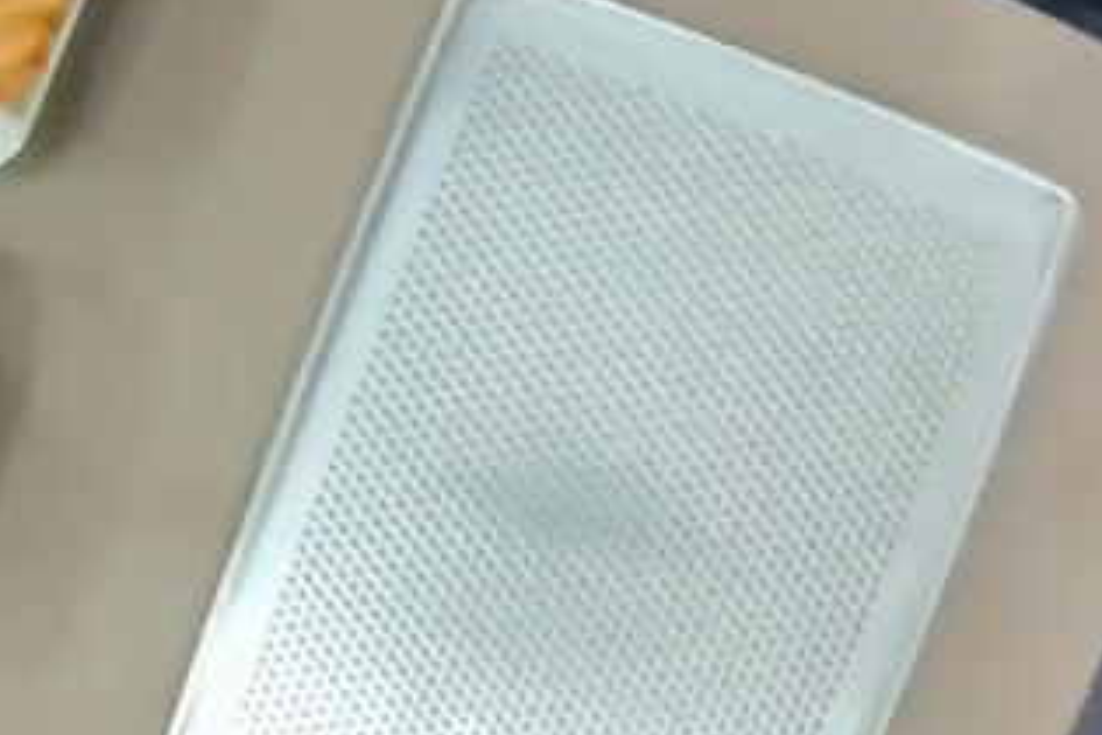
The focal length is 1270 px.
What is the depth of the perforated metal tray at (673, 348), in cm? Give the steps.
True span ~ 30.8 cm
Opposite edges: (306, 357), (932, 601)
Span in pixels = sqrt((932 - 306)**2 + (601 - 357)**2) = 672 px
Distance from the camera = focal length * true span / span in pixels = 1270 * 30.8 / 672 = 58.2 cm
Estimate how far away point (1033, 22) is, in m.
0.554
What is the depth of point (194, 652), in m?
0.579
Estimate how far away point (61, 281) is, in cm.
57.6
